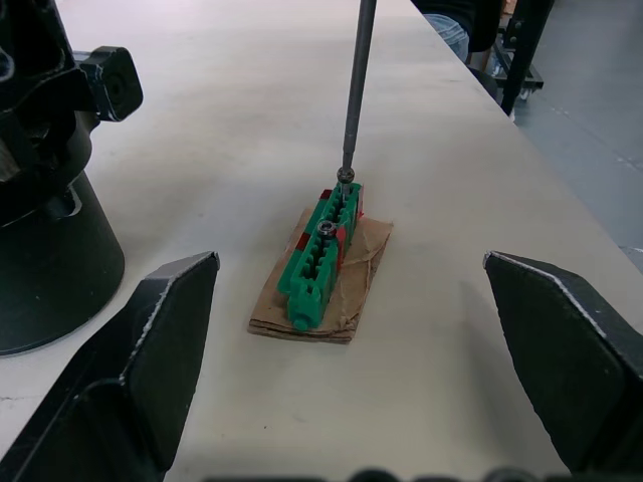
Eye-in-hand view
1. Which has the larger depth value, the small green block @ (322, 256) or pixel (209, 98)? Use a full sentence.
Of the small green block @ (322, 256) and pixel (209, 98), the camera is farther from pixel (209, 98).
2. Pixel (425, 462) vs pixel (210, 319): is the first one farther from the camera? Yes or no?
no
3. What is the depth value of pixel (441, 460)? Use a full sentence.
Along the camera's viewing axis, pixel (441, 460) is 8.1 cm out.
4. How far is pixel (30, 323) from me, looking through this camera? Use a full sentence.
Looking through the camera, pixel (30, 323) is about 9.3 cm away.
